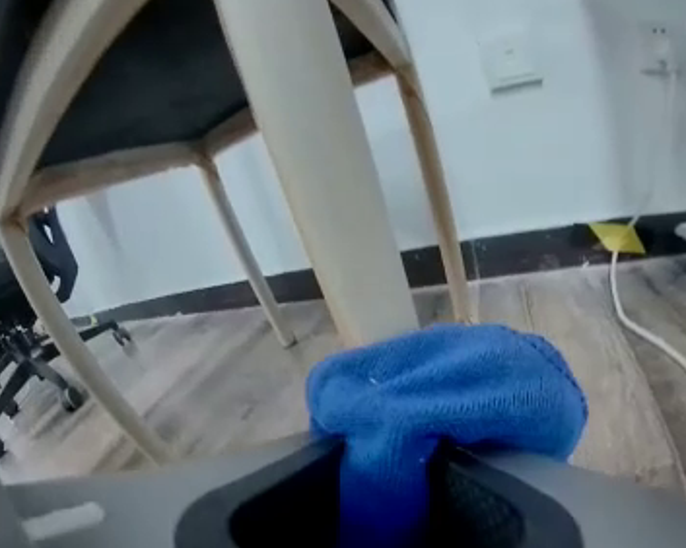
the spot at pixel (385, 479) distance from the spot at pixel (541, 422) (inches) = 2.0
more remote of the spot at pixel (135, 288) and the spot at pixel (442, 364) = spot at pixel (135, 288)
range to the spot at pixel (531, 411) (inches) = 2.8
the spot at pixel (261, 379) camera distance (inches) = 19.7
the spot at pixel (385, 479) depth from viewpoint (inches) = 3.1
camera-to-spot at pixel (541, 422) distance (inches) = 2.7
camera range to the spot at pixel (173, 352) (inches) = 29.9
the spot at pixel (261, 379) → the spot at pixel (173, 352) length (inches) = 16.5
